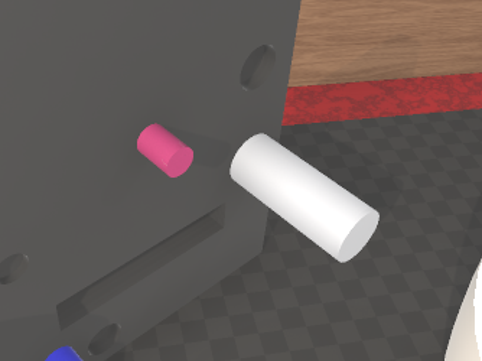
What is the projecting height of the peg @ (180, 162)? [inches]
~0.7 in
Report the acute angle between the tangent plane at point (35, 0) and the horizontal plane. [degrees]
~90 degrees
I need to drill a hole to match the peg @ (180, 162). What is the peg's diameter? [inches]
~0.5 in
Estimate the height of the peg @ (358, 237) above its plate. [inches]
~2.7 in
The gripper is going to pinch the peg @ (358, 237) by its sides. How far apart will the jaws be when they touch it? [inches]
~1.1 in
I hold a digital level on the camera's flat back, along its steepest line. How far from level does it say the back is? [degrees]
~47 degrees
